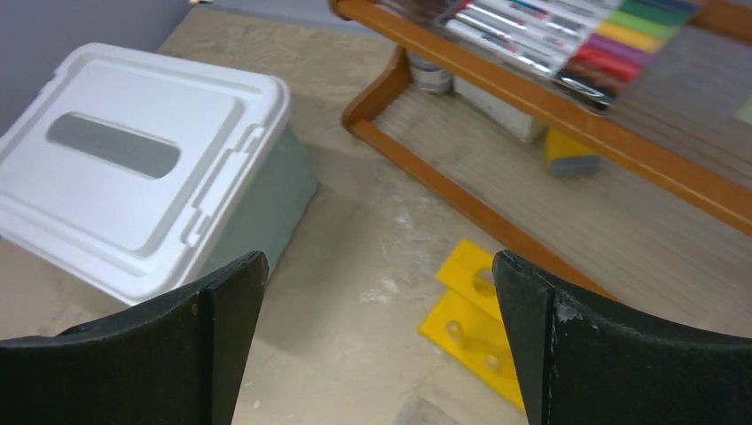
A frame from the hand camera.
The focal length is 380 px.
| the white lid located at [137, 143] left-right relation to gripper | left |
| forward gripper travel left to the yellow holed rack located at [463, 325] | 59 mm |
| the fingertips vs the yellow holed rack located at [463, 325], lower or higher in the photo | higher |
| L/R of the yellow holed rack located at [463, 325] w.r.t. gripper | right |
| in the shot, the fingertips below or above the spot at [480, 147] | below |
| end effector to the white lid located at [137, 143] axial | 168 mm |
